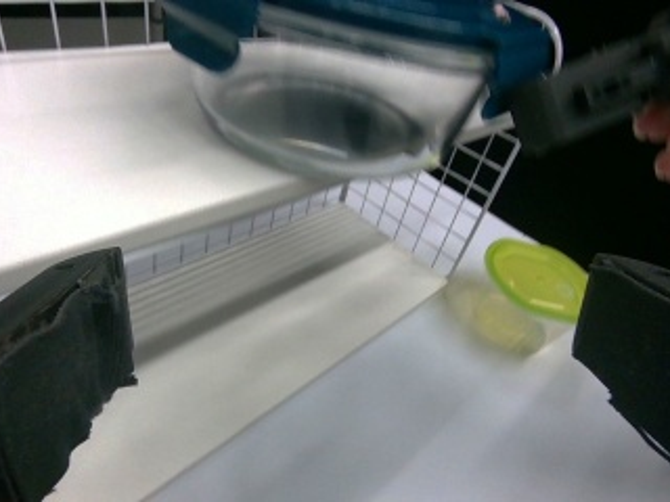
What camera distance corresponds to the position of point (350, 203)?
0.534 meters

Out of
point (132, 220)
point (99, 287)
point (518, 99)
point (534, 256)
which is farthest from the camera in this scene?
point (534, 256)

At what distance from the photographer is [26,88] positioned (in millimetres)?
192

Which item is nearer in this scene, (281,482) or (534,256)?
(281,482)

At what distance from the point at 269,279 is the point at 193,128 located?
216mm

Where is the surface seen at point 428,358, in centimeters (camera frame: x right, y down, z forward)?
(7.9, 9.2, 39.1)

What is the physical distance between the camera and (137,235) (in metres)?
0.142

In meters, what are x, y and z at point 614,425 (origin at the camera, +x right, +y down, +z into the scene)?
(0.229, 0.144, 0.384)

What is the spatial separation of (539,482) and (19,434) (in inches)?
14.07

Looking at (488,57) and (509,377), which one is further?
(509,377)

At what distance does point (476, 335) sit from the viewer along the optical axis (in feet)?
1.397

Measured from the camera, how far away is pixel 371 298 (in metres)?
0.411

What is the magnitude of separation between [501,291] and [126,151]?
323 mm

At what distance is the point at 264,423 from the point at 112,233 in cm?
21.5

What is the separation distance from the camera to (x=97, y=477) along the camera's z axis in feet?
0.812

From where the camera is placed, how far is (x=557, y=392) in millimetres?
398

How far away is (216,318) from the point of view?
0.351m

